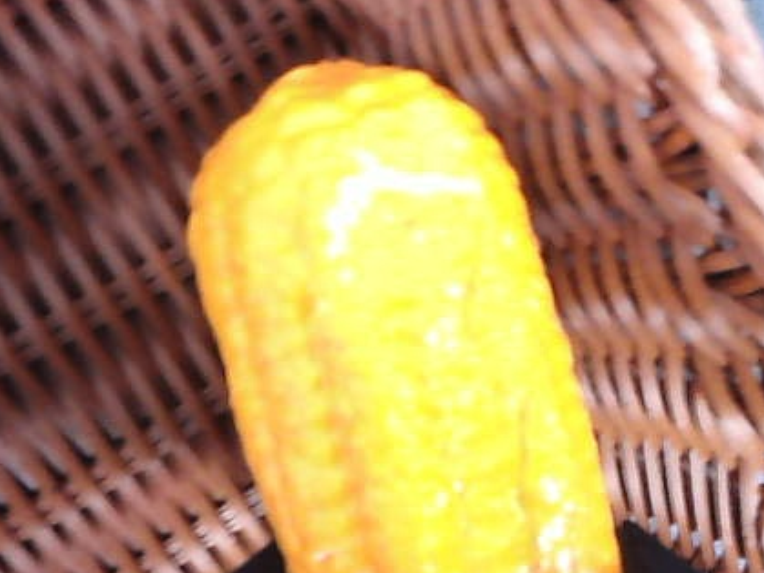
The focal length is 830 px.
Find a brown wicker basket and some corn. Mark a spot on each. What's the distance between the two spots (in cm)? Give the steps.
Brown wicker basket: pixel (64, 493), depth ~ 14.2 cm
Corn: pixel (409, 411), depth ~ 9.6 cm
Difference across the image ~ 6.4 cm
Depth difference = 14.2 - 9.6 = 4.6 cm
Total distance = sqrt(difference across the image**2 + depth difference**2) = sqrt(6.4**2 + 4.6**2) = 7.9 cm
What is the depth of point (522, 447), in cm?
9.9
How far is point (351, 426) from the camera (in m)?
0.096
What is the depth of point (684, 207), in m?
0.110
